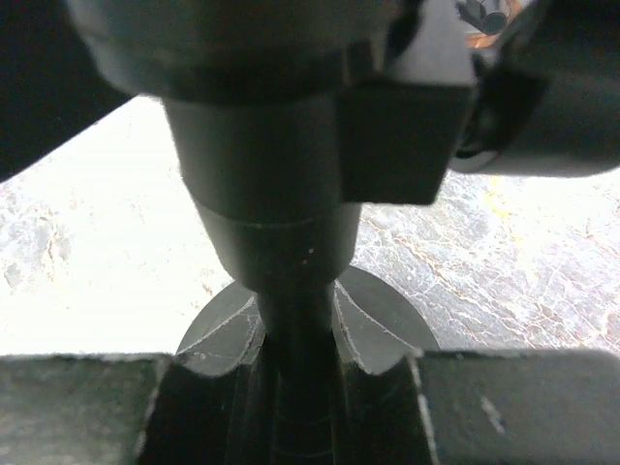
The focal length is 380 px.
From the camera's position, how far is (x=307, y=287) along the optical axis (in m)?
0.070

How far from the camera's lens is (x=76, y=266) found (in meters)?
0.209

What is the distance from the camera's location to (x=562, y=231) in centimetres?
18.7

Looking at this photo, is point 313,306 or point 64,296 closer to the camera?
point 313,306

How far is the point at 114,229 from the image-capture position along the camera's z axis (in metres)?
0.221

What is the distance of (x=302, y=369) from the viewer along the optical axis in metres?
0.100

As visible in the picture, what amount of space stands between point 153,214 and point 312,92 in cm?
20.6

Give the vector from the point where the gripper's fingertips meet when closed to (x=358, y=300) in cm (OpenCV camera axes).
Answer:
(2.5, 1.0, 2.3)

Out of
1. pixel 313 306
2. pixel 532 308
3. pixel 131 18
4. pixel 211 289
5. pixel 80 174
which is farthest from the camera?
pixel 80 174

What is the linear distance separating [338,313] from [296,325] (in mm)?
22

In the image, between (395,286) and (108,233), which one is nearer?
(395,286)

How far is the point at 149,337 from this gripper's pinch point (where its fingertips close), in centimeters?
8.7

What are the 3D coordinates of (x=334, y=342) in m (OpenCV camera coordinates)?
(0.006, 0.026, 0.090)

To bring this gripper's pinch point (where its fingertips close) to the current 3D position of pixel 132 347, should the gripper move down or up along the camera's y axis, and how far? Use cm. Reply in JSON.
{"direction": "down", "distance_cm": 3.4}

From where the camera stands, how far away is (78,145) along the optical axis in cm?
26.5

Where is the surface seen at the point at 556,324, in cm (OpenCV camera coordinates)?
(10.8, 4.0, 16.4)

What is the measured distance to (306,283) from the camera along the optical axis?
0.226 ft

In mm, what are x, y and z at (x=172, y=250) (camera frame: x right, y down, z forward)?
(-74, 9, 208)

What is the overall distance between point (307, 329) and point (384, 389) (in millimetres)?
43

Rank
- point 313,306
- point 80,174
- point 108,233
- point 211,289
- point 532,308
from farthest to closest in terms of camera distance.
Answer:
1. point 80,174
2. point 108,233
3. point 211,289
4. point 532,308
5. point 313,306

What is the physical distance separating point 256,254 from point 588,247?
0.188 metres

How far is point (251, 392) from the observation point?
2.66 inches

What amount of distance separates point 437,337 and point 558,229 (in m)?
0.086

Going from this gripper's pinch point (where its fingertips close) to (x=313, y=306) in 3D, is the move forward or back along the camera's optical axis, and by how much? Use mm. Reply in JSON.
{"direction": "back", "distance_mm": 68}

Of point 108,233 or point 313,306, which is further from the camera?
point 108,233

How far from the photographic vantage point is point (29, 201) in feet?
0.791
